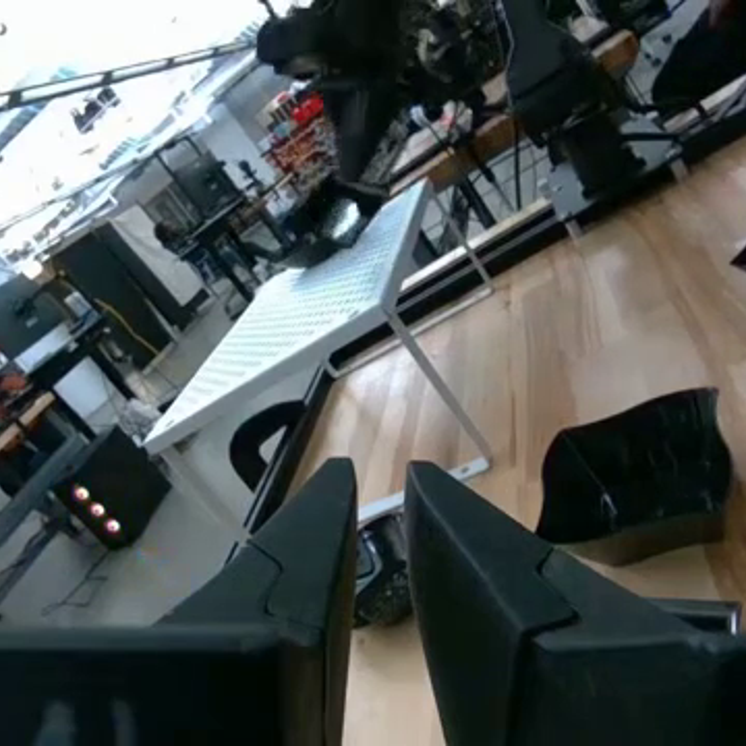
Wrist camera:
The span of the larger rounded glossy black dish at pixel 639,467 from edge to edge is 0.09 m.
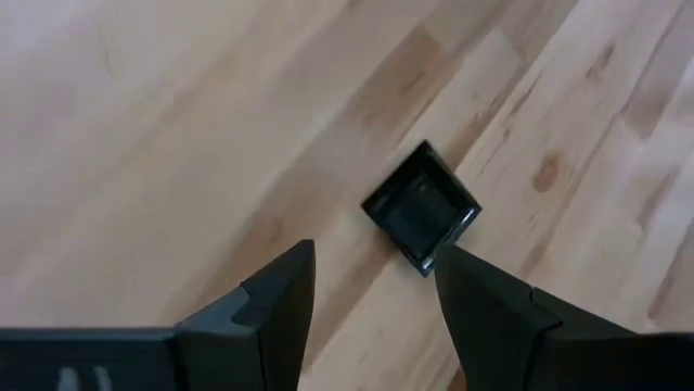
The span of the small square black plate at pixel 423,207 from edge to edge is 0.06 m.
